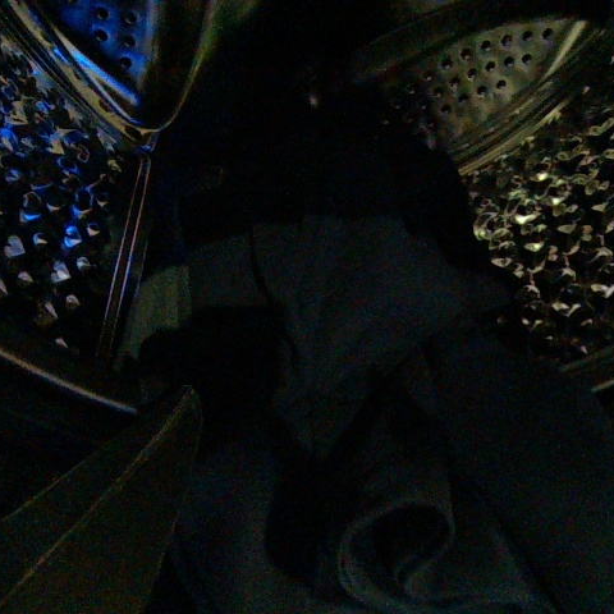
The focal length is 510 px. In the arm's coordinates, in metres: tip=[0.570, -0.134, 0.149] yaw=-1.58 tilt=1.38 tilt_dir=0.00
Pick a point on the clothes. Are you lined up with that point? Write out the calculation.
Clothes: pixel (381, 385)
Spot straight below the gripper: (398, 588)
Offset right in the image ≈ -0.002 m
Offset up in the image ≈ 0.099 m
Image right, in the arm's axes = (cos(yaw), sin(yaw)) = (cos(-1.58), sin(-1.58)) = (-0.009, -1.000)
Image up, in the arm's axes = (-sin(yaw), cos(yaw)) = (1.000, -0.009)
Move = offset right × image right + offset up × image up = -0.002 × (-0.009, -1.000) + 0.099 × (1.000, -0.009) = (0.099, 0.001) m
Target = tip + move = (0.570, -0.134) + (0.099, 0.001) = (0.669, -0.133) m
Length of the move = √(0.099² + 0.001²) = 0.099 m
Lined up (within 0.02 m)? 0.099 ≥ 0.02, so no
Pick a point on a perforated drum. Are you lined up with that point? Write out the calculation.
Perforated drum: pixel (586, 192)
Spot straight below the gripper: (398, 588)
Offset right in the image ≈ 0.178 m
Offset up in the image ≈ 0.324 m
Image right, in the arm's axes = (cos(yaw), sin(yaw)) = (cos(-1.58), sin(-1.58)) = (-0.009, -1.000)
Image up, in the arm's axes = (-sin(yaw), cos(yaw)) = (1.000, -0.009)
Move = offset right × image right + offset up × image up = 0.178 × (-0.009, -1.000) + 0.324 × (1.000, -0.009) = (0.322, -0.181) m
Target = tip + move = (0.570, -0.134) + (0.322, -0.181) = (0.892, -0.315) m
Length of the move = √(0.322² + (-0.181)²) = 0.369 m
Lined up (within 0.02 m)? 0.369 ≥ 0.02, so no
